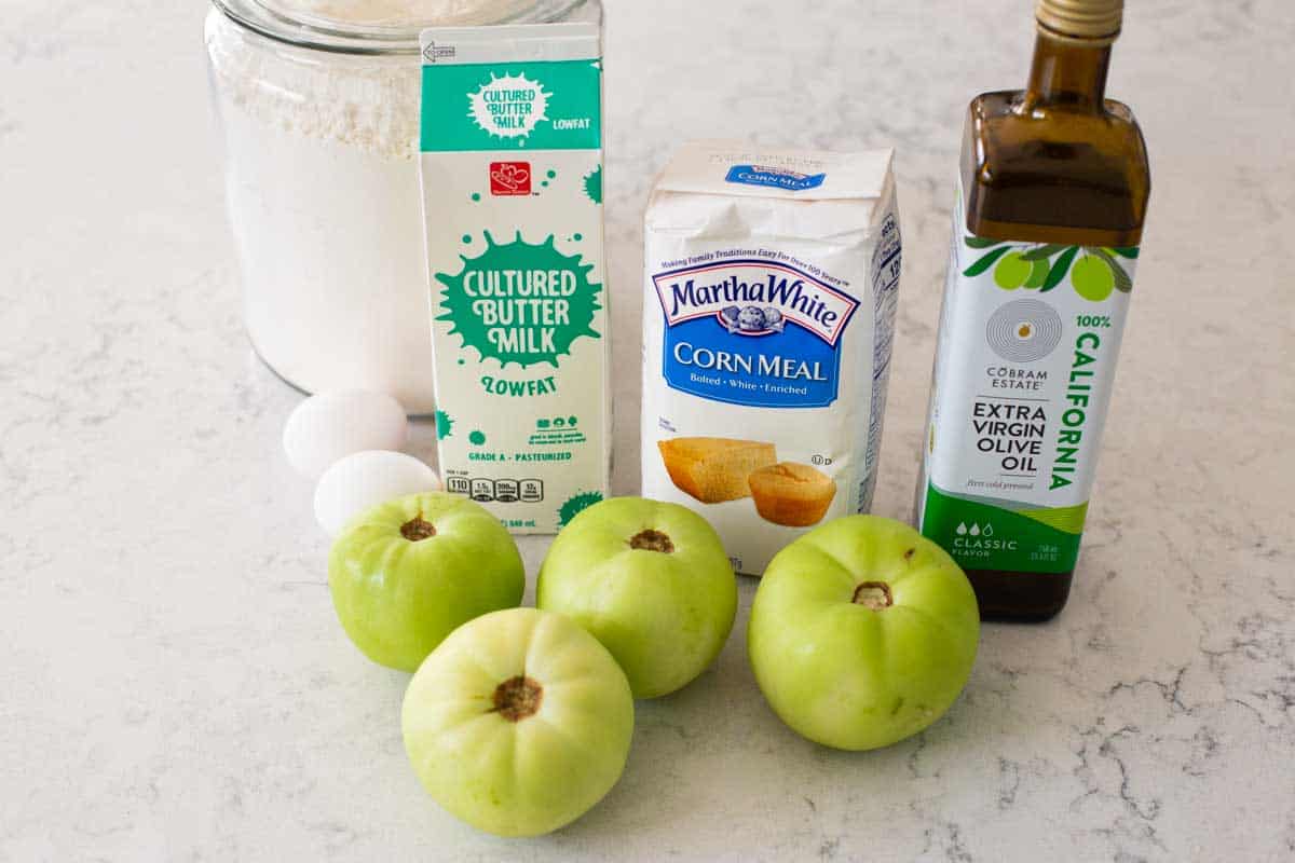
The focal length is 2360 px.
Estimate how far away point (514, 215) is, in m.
0.922
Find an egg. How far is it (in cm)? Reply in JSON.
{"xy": [368, 485], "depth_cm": 95.6}
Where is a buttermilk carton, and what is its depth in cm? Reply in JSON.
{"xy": [518, 268], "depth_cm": 93.4}
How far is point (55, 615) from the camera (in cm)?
94.8
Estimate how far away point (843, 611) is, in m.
0.851
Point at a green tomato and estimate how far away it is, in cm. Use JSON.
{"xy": [861, 634], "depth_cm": 84.4}
